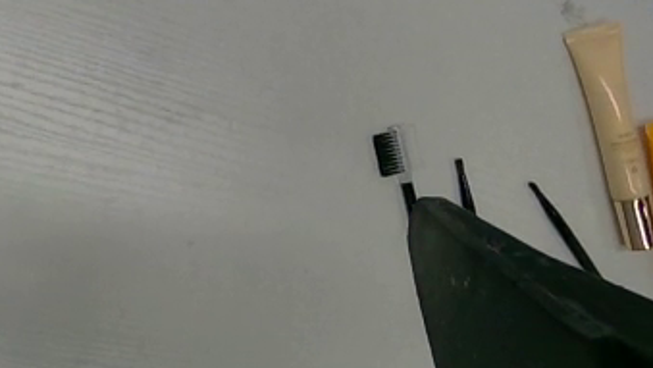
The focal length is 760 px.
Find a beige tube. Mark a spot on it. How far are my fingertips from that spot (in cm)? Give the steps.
Where the fingertips would meet: at (188, 209), depth ≈ 14.9 cm
Beige tube: at (594, 45), depth ≈ 41.5 cm
Forward = object depth - fingertip depth = 41.5 - 14.9 = 26.6 cm
Right of the fingertips ≈ 21.5 cm
Down from the fingertips ≈ -6.1 cm
Straight-line distance = √(forward² + right² + down²) = √(26.6² + 21.5² + (-6.1)²) = 34.7 cm
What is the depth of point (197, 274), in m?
0.359
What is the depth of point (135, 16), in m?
0.359
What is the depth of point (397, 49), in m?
0.390
